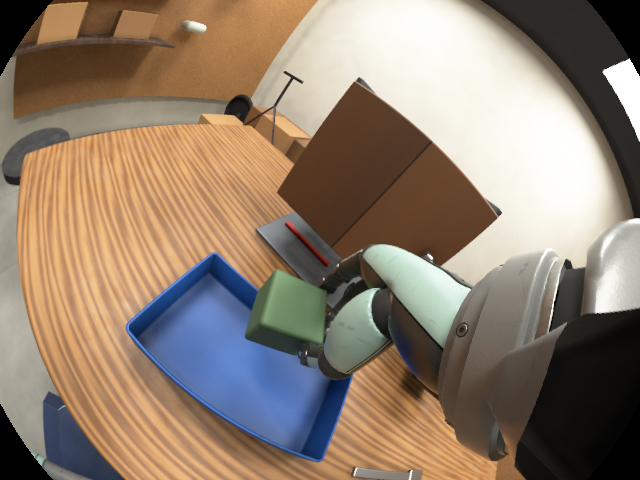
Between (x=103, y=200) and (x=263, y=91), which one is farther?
(x=263, y=91)

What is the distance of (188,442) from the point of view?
132 mm

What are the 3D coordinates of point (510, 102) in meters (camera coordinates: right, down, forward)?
(1.824, -1.317, 1.187)

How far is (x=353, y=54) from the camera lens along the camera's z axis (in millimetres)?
1709

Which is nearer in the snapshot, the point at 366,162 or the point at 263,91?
the point at 366,162

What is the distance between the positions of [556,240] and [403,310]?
283.4 cm

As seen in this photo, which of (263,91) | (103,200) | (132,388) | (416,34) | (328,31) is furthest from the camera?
(263,91)

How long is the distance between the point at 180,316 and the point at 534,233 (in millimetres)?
2738

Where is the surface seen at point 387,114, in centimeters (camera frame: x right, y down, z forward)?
(8.2, -15.3, 22.4)

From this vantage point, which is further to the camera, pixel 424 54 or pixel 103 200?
pixel 424 54

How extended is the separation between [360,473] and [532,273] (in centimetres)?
37.7

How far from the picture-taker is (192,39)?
0.99m

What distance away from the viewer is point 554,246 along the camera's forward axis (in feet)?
4.46

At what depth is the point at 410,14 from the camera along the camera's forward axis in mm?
1228

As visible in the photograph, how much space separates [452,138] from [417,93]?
0.56 m

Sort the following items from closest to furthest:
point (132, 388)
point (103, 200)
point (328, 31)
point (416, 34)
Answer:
point (132, 388)
point (103, 200)
point (416, 34)
point (328, 31)

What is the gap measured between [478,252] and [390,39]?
244.0 cm

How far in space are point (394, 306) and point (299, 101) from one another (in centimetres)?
270.3

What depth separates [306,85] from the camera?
2.08m

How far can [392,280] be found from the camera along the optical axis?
86mm

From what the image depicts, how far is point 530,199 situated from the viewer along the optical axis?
1410mm

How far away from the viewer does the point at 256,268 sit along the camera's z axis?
362 mm

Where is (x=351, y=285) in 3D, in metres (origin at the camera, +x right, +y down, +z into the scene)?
(0.027, 0.039, 0.184)
